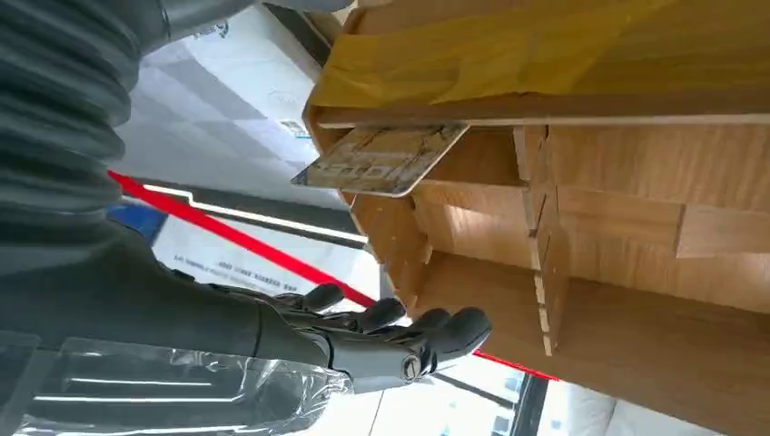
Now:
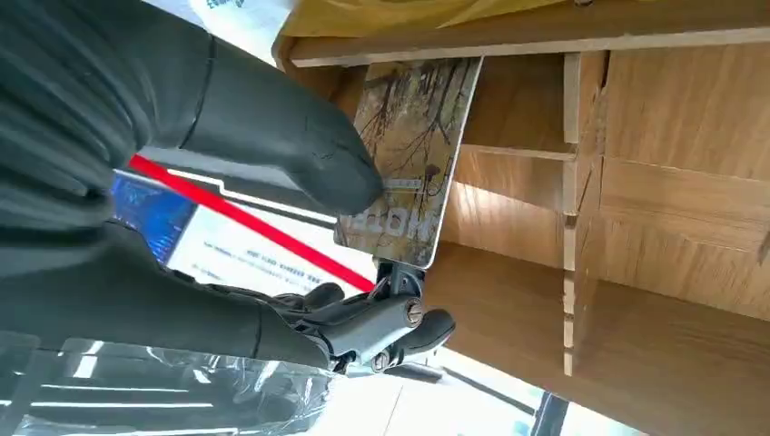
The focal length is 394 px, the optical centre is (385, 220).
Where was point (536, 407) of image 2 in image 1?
[514, 399]
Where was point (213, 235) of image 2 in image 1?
[184, 247]
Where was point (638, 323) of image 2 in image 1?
[597, 311]
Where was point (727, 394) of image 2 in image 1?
[667, 365]
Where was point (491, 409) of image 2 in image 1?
[471, 406]
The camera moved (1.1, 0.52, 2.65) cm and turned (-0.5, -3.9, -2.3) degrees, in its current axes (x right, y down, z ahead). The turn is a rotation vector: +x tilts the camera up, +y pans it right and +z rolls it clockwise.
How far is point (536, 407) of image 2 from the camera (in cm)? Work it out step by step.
In image 1: (514, 399)
Lens distortion: small
Corrected for the turn = (514, 399) rotated by (0.5, 3.9, 2.3) degrees = (536, 405)
Parallax in y = 405 - 407 = -2 px, too small to triangulate
Depth ≈ 303.5 cm
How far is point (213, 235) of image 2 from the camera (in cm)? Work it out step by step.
In image 1: (184, 247)
Lens distortion: small
Corrected for the turn = (184, 247) rotated by (0.5, 3.9, 2.3) degrees = (216, 235)
Parallax in x = 216 - 213 = 3 px, too small to triangulate
Depth ≈ 453.7 cm
